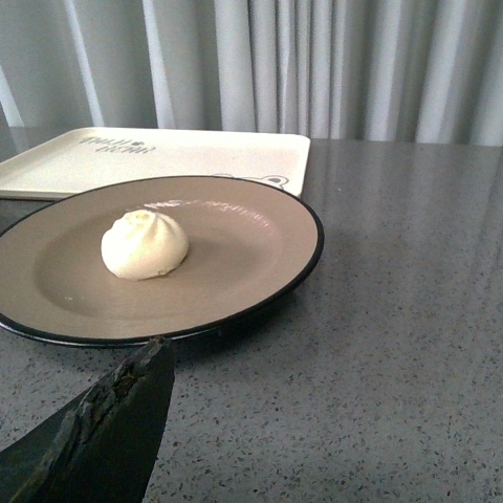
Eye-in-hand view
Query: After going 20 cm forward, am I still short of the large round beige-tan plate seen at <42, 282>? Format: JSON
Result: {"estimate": false}
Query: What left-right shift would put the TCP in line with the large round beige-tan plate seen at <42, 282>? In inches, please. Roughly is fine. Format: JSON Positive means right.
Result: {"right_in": -7}
